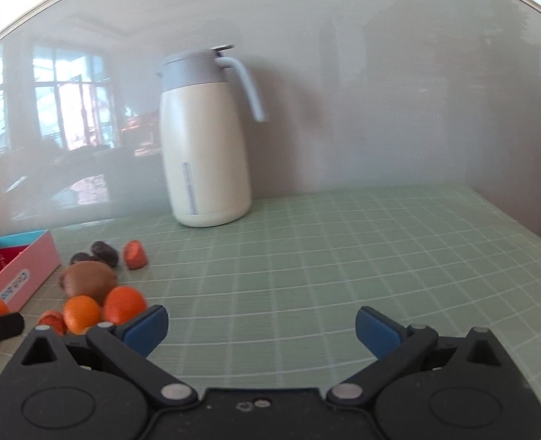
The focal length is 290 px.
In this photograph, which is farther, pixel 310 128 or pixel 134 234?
pixel 310 128

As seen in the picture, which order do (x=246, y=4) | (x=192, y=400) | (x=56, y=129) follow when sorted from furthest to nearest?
(x=56, y=129)
(x=246, y=4)
(x=192, y=400)

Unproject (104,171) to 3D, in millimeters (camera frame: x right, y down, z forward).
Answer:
(-336, -104, 515)

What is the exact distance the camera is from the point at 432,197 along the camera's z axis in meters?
0.456

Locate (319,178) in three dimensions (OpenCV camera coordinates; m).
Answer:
(0.091, -0.077, 0.530)

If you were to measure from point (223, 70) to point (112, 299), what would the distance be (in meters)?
0.332

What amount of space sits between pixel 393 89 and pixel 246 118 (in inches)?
11.00

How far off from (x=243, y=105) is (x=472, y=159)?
490mm

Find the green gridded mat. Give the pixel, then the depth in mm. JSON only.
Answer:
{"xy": [347, 256], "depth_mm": 310}

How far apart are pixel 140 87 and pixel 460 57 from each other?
25.15 inches

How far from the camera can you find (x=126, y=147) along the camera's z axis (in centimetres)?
49.9

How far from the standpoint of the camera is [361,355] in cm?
18.3

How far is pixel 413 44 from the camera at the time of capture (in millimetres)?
431

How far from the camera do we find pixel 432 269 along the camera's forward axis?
0.874 ft

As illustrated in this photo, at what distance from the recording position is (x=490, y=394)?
43 mm

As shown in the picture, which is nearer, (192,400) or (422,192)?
(192,400)

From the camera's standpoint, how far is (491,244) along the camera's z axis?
290mm

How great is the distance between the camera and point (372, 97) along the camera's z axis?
1.557 ft
